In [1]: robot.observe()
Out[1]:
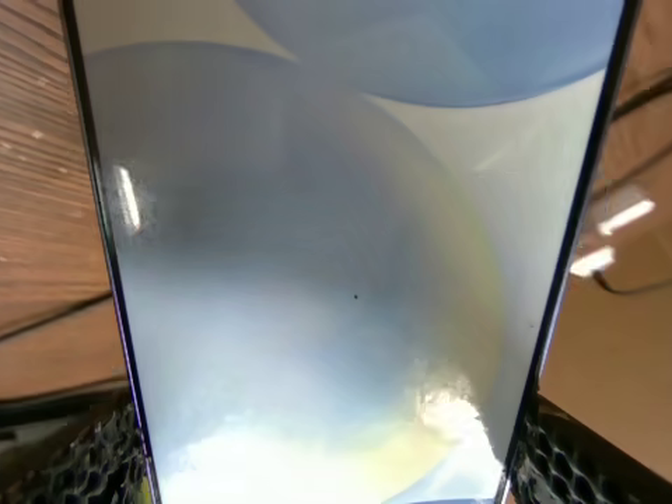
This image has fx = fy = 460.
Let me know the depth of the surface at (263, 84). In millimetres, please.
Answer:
66 millimetres
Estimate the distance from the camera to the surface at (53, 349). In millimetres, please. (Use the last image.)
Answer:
289 millimetres
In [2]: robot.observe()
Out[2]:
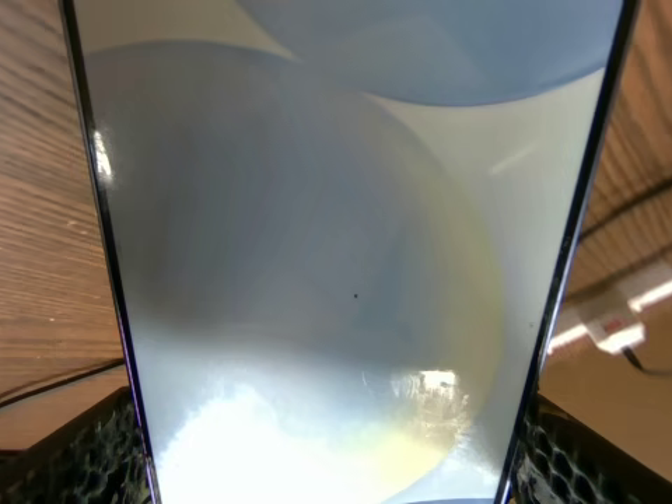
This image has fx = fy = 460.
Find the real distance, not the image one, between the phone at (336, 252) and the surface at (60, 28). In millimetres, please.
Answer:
90 millimetres
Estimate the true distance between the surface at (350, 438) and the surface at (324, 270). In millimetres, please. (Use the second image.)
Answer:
36 millimetres
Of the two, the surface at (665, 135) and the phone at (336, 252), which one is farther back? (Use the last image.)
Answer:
the surface at (665, 135)
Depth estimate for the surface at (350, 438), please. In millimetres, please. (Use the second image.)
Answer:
89 millimetres
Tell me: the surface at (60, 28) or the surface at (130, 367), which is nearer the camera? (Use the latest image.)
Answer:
the surface at (130, 367)
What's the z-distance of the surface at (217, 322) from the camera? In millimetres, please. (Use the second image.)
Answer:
81 millimetres
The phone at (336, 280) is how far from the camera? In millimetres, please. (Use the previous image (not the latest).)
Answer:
77 millimetres
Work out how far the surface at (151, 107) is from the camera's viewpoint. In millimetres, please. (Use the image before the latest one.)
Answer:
67 millimetres
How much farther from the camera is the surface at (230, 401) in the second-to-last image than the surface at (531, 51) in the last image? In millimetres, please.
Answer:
24 millimetres
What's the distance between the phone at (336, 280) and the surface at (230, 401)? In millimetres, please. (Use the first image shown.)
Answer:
33 millimetres
